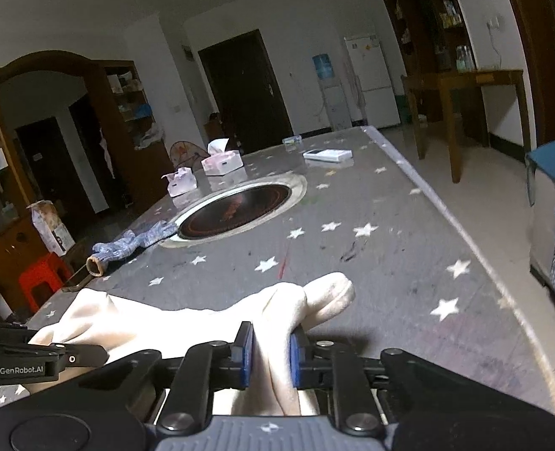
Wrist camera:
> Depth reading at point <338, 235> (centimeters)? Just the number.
37.8
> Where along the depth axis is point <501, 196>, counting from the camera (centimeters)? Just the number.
164.0
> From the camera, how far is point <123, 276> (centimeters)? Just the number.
46.7
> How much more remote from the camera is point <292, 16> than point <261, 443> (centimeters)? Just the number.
401.4
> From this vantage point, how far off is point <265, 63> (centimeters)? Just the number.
446.5
